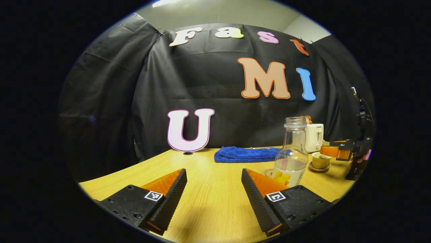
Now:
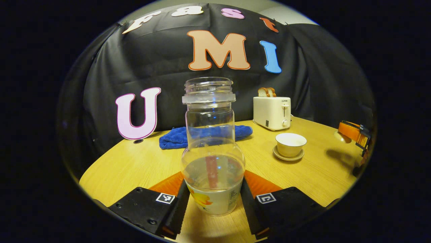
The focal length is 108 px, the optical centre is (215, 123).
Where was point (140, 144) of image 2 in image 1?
[191, 156]
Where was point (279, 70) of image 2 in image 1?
[314, 97]
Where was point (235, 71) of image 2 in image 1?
[278, 100]
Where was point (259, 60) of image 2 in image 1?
[297, 88]
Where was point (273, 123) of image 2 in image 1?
[309, 146]
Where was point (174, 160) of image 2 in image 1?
[231, 171]
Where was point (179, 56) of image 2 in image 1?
[232, 83]
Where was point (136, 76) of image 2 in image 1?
[191, 95]
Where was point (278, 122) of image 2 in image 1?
[313, 145]
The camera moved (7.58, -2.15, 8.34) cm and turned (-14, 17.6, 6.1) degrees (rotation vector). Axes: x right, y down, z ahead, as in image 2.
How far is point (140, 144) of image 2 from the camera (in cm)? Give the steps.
Match in image 1: (191, 156)
Lens distortion: too large to triangulate
Estimated depth: about 38.5 cm
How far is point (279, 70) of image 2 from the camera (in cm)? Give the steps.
Match in image 1: (314, 97)
Lens distortion: too large to triangulate
Estimated depth: about 51.6 cm
